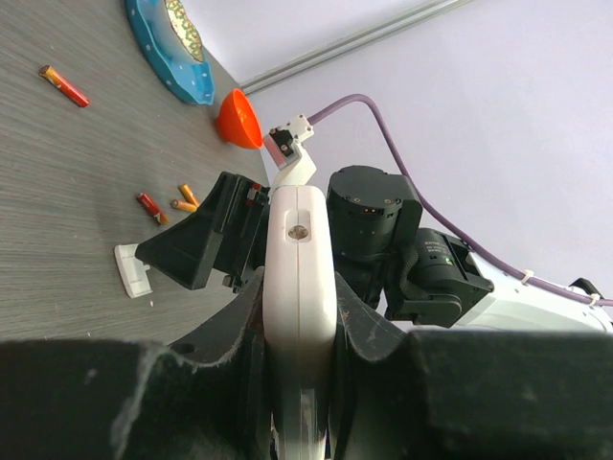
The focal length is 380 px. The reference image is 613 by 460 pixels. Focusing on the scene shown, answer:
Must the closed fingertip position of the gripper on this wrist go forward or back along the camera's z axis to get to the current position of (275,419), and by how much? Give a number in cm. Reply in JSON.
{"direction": "back", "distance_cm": 4.7}

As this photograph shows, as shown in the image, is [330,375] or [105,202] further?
[105,202]

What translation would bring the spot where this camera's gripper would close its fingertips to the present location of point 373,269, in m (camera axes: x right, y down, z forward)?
(0.056, 0.012, 0.153)

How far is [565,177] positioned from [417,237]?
0.655 meters

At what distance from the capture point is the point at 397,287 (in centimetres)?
30.6

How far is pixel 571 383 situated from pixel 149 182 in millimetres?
443

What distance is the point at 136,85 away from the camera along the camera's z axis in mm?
460

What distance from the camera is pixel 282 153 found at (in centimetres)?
33.8

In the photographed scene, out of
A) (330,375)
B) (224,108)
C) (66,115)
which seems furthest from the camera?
(224,108)

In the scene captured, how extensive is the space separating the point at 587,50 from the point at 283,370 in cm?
105.7

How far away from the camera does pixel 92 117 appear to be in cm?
36.3

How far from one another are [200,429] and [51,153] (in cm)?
32.2

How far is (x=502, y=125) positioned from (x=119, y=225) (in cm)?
82.6

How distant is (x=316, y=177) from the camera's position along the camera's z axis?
0.912 meters

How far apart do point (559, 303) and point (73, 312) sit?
1.410ft

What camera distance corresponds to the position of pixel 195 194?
0.520m

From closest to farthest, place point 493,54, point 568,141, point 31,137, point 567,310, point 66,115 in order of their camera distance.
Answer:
point 31,137 < point 66,115 < point 567,310 < point 568,141 < point 493,54

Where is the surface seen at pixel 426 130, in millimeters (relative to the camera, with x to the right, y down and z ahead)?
(280, -237, 878)

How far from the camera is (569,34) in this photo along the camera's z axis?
837 mm

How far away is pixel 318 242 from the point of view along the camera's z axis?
0.335 feet

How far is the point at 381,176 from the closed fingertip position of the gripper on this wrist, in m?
0.164

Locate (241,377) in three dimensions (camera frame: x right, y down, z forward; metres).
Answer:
(-0.014, 0.031, 0.081)

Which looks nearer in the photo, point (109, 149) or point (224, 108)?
point (109, 149)

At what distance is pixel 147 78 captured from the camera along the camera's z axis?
49.3 centimetres

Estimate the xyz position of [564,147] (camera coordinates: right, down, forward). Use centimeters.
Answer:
(55.9, -18.4, 80.7)

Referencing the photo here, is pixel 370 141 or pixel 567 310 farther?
pixel 370 141

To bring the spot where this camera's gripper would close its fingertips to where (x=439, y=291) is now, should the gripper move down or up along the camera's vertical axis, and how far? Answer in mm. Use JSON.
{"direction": "down", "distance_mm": 31}
